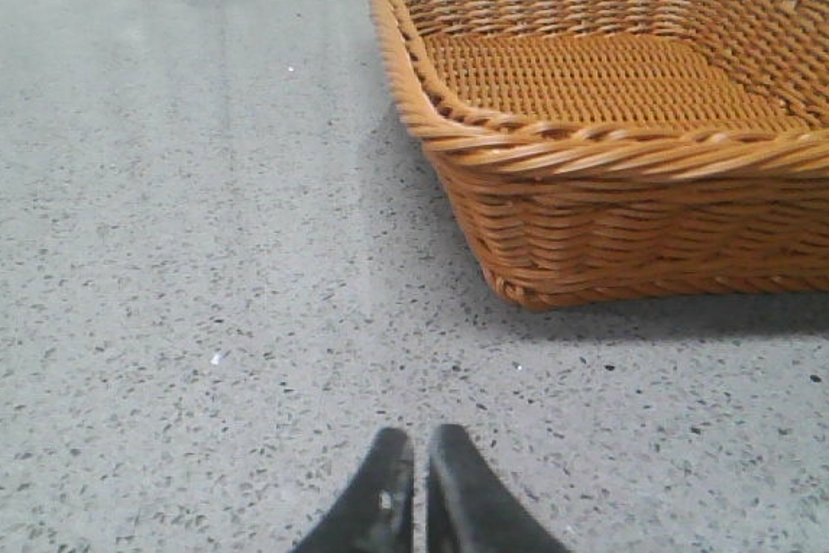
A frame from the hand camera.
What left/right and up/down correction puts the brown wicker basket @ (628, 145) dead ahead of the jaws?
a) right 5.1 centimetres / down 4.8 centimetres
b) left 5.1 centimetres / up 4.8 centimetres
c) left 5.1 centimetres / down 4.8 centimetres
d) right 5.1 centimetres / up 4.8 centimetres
d
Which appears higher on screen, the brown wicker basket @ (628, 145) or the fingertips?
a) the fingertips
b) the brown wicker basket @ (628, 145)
b
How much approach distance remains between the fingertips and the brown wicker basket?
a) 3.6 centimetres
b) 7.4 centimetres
b
